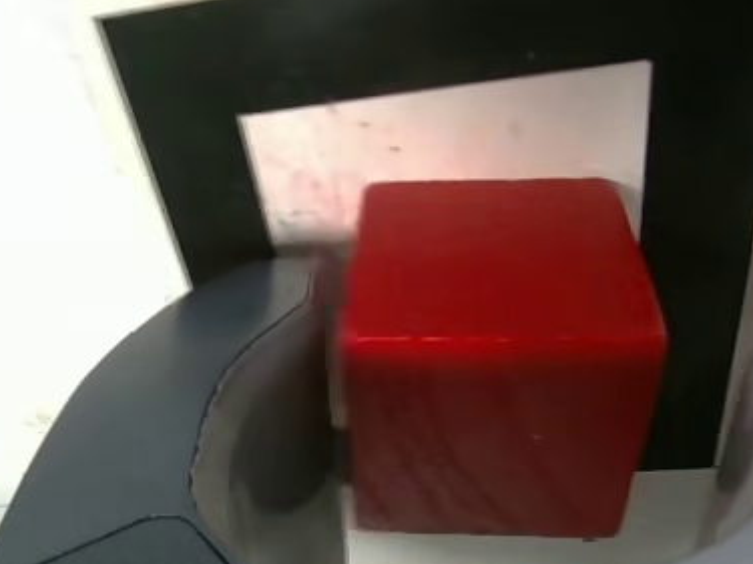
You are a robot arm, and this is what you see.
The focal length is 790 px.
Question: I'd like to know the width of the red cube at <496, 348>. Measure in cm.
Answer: 3.9

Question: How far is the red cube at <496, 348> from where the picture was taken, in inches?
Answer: 3.8

